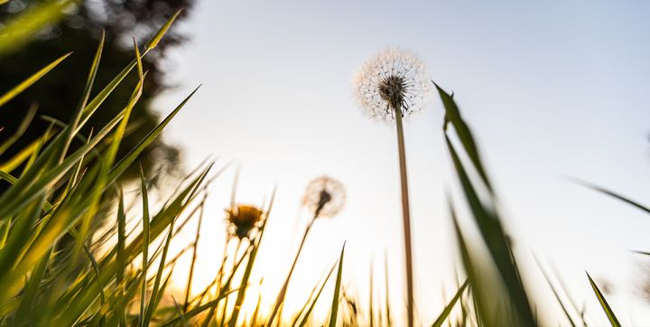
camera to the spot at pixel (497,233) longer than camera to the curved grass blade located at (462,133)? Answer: No
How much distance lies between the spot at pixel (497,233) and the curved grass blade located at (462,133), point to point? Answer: ~4.7 centimetres
